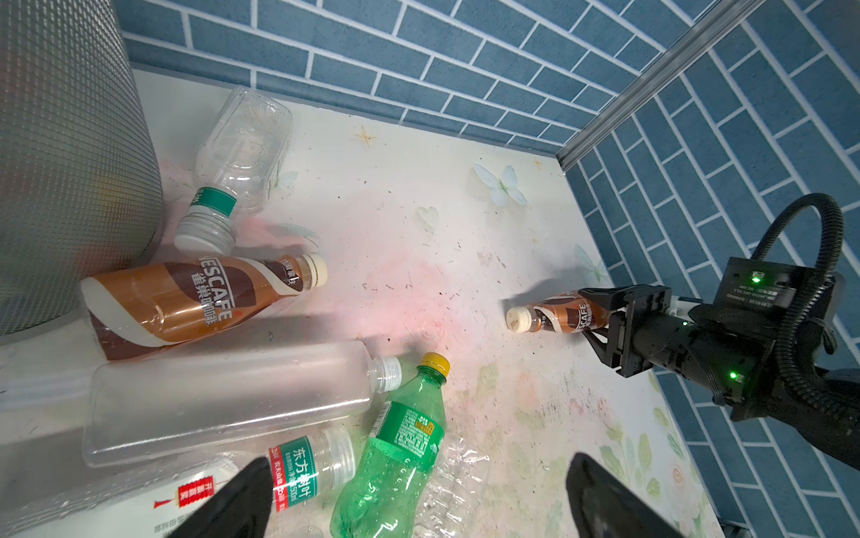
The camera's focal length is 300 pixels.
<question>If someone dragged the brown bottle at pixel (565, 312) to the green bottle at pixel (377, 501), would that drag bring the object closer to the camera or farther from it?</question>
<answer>closer</answer>
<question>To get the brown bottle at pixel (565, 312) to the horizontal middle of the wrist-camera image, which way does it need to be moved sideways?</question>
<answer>left</answer>
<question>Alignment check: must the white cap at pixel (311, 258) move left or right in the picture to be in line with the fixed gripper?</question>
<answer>right</answer>
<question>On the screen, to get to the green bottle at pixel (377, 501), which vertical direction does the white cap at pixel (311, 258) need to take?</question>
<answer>down</answer>
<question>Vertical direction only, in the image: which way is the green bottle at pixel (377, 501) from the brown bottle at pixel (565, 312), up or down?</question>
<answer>down</answer>
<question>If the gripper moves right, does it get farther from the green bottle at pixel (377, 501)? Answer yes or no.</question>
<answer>yes</answer>
